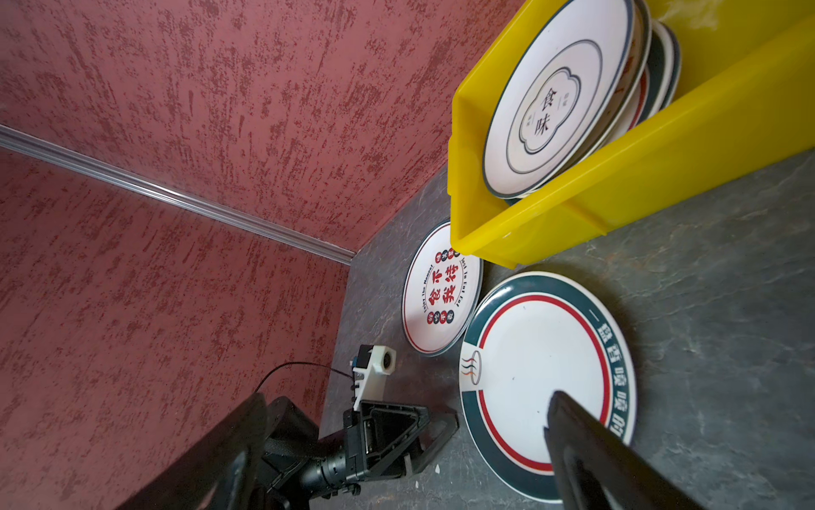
How much should the hand move up or down, in its own frame, to line up with the top plate seen at 556,96, in cm? Answer in a sentence. -> The up/down offset of the top plate seen at 556,96 from the tool axis, in the gripper's frame, is 8.6 cm up.
Please report the left/right offset of the plastic bin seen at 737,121 from the gripper. Use cm. Answer in a sentence. -> Lining my fingers up with the plastic bin takes a sideways move of 17.6 cm right.
Give the lateral move that would center the gripper on the top plate seen at 556,96. Use cm. Answer in a sentence. -> Measured sideways from the fingers, the position of the top plate seen at 556,96 is 14.9 cm right.
Which side would I find the white plate seen at 544,341 on relative to my fingers, left or right? Answer in a sentence. -> To bring the tool in line with the white plate seen at 544,341, nudge it right.
In the direction the fingers point, how far is the top plate seen at 556,96 ahead of the jaws, in cm? Answer in a sentence. -> Depth-wise, along the approach, the top plate seen at 556,96 lies in front of the fingers by 23.7 cm.
what's the forward distance to the plastic bin from the fingertips along the gripper's pointing direction
Use cm. Answer in a sentence. -> The along-axis distance from the fingertips to the plastic bin works out to 9.6 cm.
End effector frame, image vertical: up or down toward the plastic bin? Answer in a sentence. -> To face the plastic bin head-on, the arm should shift in its camera frame up.
